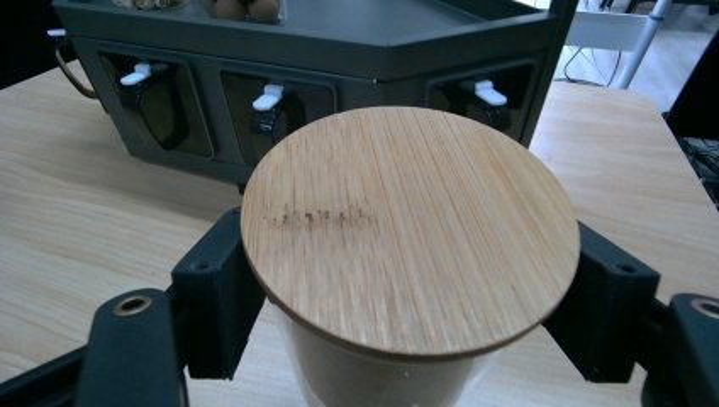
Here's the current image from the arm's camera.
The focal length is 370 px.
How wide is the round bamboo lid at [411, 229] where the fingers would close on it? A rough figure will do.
6 cm
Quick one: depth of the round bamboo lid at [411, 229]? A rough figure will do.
7 cm
